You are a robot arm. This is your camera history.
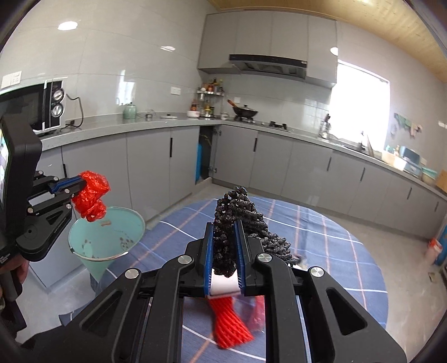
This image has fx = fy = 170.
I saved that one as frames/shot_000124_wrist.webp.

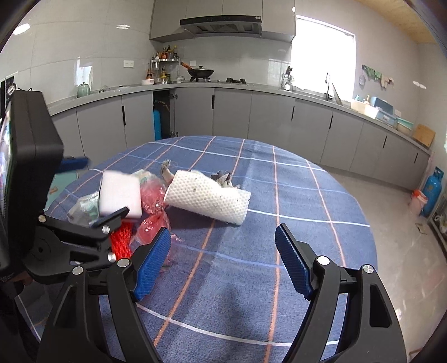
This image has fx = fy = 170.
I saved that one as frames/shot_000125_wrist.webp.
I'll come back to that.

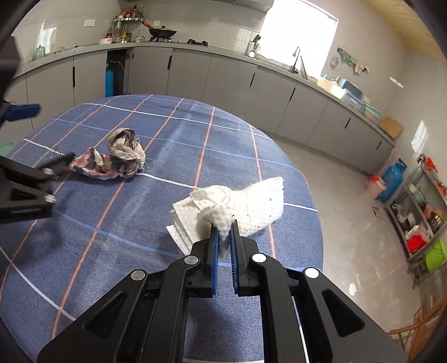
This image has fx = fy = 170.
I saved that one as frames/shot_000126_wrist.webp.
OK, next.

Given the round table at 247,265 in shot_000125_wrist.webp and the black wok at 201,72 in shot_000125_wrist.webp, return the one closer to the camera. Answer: round table
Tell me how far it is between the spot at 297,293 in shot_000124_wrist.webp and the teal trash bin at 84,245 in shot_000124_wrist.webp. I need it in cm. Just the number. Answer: 54.1
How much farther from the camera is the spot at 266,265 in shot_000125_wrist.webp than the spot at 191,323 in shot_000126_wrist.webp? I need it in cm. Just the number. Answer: 7.8
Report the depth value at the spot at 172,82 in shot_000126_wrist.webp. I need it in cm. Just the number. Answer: 146.9
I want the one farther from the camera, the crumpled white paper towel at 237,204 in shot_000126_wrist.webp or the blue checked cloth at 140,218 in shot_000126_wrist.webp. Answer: blue checked cloth
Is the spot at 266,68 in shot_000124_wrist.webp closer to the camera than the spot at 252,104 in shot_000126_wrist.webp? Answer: Nope.
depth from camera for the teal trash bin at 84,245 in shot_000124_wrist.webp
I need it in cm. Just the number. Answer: 35.9
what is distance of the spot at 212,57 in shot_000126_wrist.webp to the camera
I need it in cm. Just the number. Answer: 129.3
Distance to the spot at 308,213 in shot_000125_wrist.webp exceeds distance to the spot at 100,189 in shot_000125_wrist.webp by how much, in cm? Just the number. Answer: 7.6
